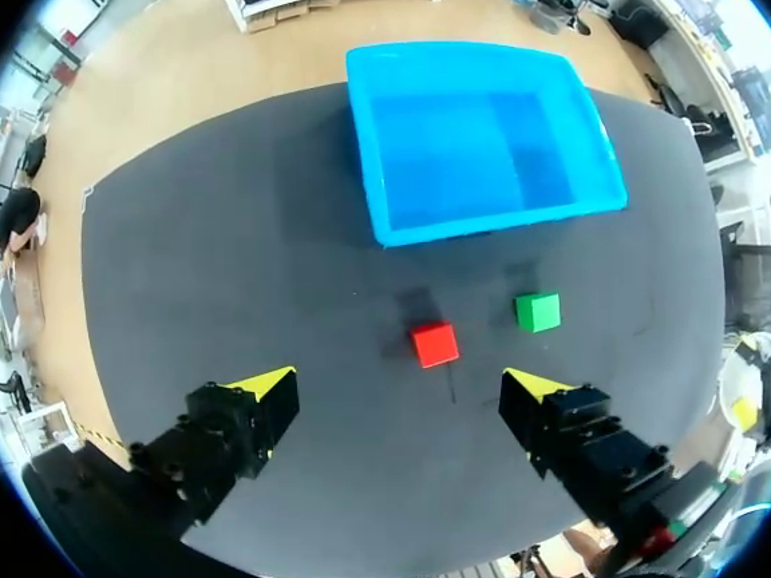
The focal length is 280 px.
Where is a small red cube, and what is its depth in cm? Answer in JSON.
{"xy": [434, 340], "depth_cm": 21.3}
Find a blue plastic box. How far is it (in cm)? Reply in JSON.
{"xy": [482, 137], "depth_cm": 24.7}
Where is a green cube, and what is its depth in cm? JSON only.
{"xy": [538, 311], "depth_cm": 21.7}
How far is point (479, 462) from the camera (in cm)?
23.7
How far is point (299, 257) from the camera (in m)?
0.236
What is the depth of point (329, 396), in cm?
23.0
